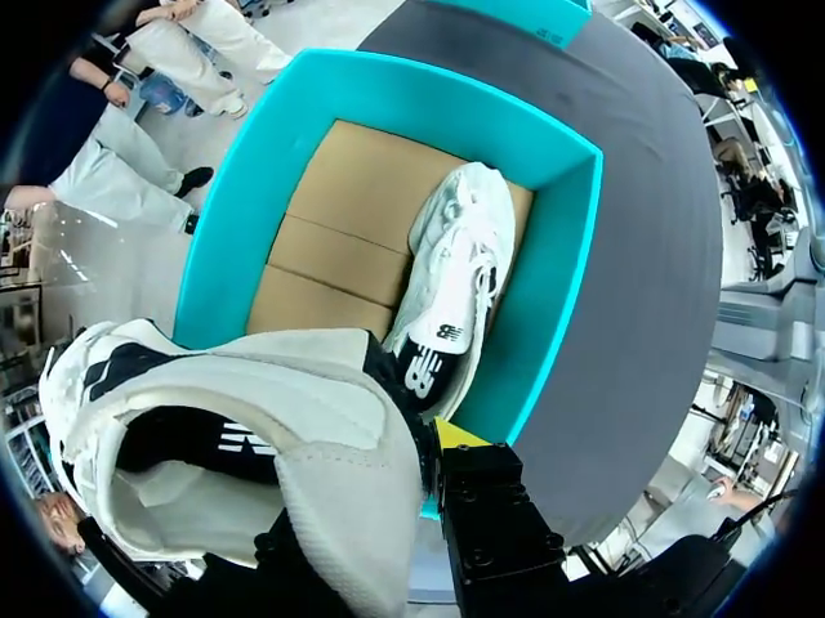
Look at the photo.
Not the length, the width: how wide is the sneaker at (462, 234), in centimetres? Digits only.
7
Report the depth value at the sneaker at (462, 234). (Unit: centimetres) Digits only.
21
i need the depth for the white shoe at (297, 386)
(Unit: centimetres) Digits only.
8
